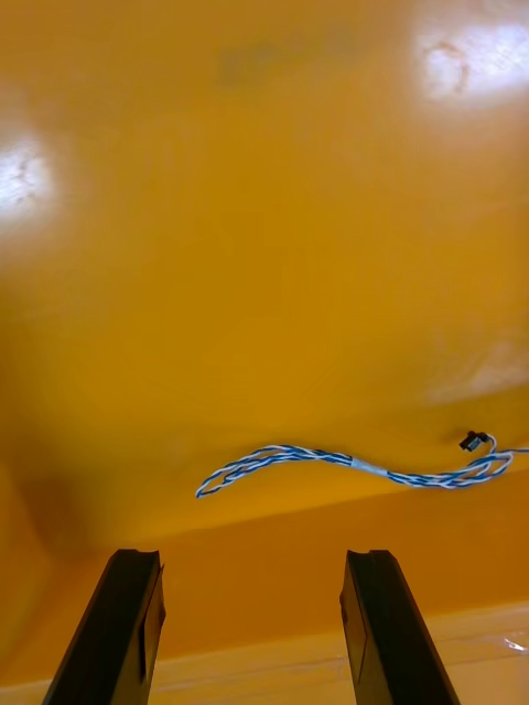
Query: Distance of the spot at column 160, row 9 from the lens?
Result: Approximately 0.149m.
Query: Which one's further back, the spot at column 50, row 443 or the spot at column 288, row 110?
Result: I'd go with the spot at column 50, row 443.
Query: what is distance of the spot at column 215, row 169 to the camera
Result: About 0.168m from the camera.
Query: Which is at a greater distance from the camera, the spot at column 212, row 361 or the spot at column 277, row 21?
Result: I think the spot at column 212, row 361.
Query: Report the depth value at the spot at column 120, row 392.
Result: The depth is 0.203m.
Query: Based on this photo, what's the distance between the spot at column 288, row 110 and the spot at column 277, row 21?
Result: Looks like 0.028m.
